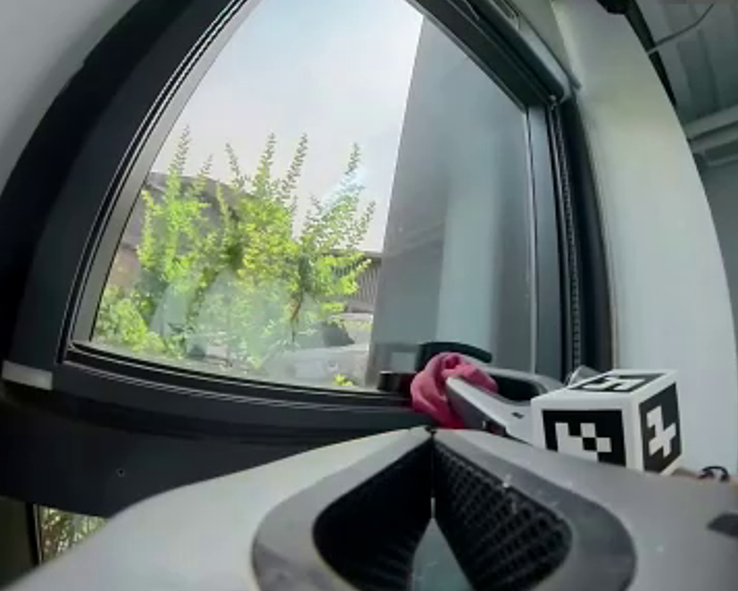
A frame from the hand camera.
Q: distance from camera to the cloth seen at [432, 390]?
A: 29.6 centimetres
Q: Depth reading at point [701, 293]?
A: 35.3 centimetres
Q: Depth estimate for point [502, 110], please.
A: 67.4 centimetres
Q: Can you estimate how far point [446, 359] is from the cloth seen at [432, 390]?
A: 4.0 centimetres
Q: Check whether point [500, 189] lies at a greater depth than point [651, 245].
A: yes
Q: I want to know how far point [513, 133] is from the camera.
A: 69.6 centimetres
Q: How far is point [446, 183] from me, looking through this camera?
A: 52.1 centimetres
